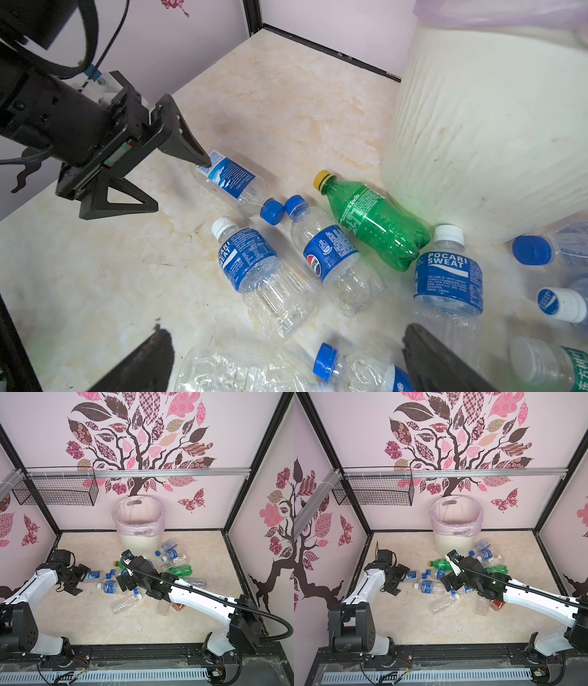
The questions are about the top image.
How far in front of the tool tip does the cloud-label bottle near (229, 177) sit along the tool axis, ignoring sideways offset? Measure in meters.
0.26 m

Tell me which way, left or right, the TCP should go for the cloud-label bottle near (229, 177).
left

